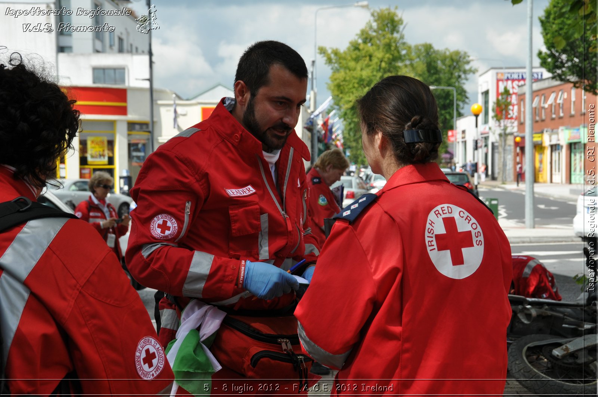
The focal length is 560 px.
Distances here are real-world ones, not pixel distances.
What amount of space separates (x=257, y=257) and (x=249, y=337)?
0.32 meters

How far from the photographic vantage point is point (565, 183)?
40.2 metres

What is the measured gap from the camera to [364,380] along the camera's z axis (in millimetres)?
1584

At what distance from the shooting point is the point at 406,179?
1.69m

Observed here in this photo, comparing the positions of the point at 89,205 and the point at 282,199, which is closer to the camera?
the point at 282,199

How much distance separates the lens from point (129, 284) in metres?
1.40

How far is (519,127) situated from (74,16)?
52973 millimetres

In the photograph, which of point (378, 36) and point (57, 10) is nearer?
point (57, 10)

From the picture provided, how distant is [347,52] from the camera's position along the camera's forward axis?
33.9 metres

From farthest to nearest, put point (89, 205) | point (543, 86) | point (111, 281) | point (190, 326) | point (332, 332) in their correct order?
point (543, 86) → point (89, 205) → point (190, 326) → point (332, 332) → point (111, 281)

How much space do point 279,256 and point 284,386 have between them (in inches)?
20.5

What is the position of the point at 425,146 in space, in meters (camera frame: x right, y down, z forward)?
(0.39, -0.16, 1.70)

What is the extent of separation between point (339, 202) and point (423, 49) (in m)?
59.6

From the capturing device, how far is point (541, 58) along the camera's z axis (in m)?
30.2

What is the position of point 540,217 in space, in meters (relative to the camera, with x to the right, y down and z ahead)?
(8.21, 0.65, 19.03)

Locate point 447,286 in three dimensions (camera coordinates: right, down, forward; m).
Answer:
(0.42, 0.25, 1.58)

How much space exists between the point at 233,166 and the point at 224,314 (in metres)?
0.59

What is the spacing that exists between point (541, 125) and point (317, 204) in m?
42.9

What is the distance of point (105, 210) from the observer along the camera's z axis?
7.70 m

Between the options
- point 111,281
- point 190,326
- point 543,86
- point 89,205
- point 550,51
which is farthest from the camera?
point 543,86

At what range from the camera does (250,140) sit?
231 cm

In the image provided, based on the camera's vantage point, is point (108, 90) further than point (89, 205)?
Yes

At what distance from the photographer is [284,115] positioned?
2.39 m
